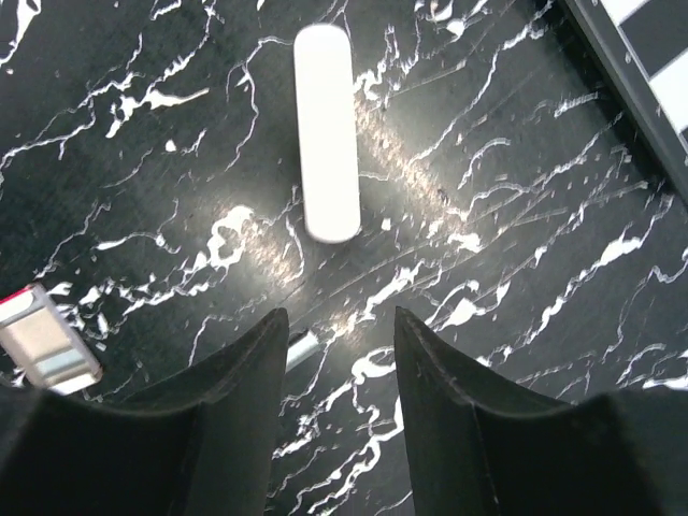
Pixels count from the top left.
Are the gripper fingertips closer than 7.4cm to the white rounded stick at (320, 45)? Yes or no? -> No.
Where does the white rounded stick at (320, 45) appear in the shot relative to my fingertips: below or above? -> Above.
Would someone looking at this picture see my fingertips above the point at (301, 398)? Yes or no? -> Yes.
